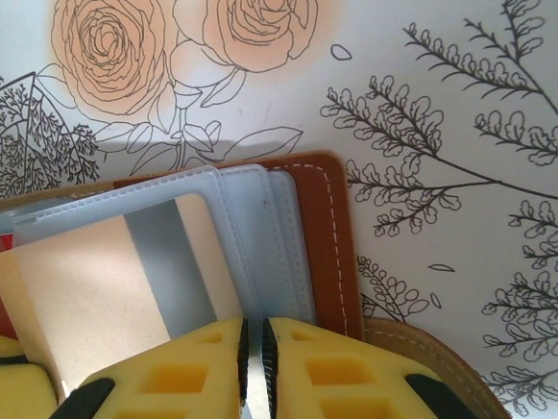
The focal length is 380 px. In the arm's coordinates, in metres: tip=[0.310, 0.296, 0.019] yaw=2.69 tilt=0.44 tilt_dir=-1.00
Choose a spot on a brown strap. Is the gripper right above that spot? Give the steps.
Brown strap: at (407, 340)
Where the gripper would land: (259, 332)
Offset right in the image ≈ 0.034 m
Offset up in the image ≈ 0.002 m
Image right, in the arm's axes = (cos(yaw), sin(yaw)) = (cos(2.69), sin(2.69)) = (-0.900, 0.436)
Image up, in the arm's axes = (-sin(yaw), cos(yaw)) = (-0.436, -0.900)
Move = offset right × image right + offset up × image up = 0.034 × (-0.900, 0.436) + 0.002 × (-0.436, -0.900) = (-0.031, 0.013) m
Goal = tip + move = (0.310, 0.296) + (-0.031, 0.013) = (0.279, 0.309) m
Distance to move = √((-0.031)² + 0.013²) = 0.034 m
Lined up (within 0.02 m)? 0.034 ≥ 0.02, so no
